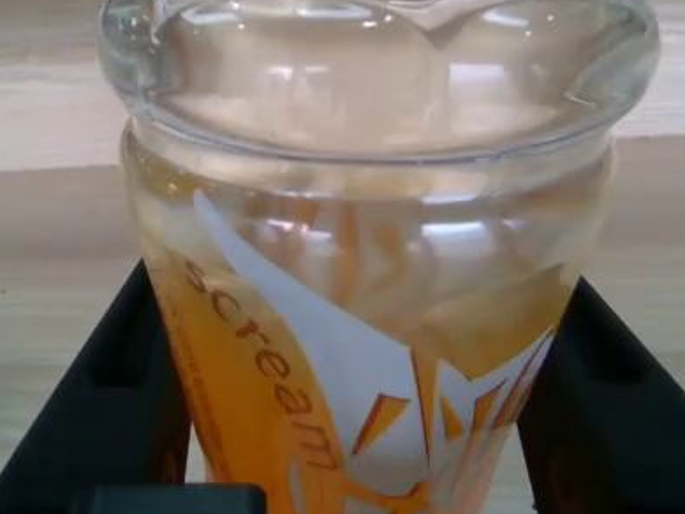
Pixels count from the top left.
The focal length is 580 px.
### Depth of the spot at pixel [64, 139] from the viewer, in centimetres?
42.8 cm

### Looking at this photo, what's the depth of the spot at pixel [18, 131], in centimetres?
42.5 cm

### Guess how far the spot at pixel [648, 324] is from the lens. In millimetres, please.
283 mm

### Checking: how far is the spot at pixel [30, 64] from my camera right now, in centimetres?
39.1 cm

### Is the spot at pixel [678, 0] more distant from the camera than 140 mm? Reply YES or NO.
YES

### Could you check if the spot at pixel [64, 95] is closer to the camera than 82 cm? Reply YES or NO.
YES

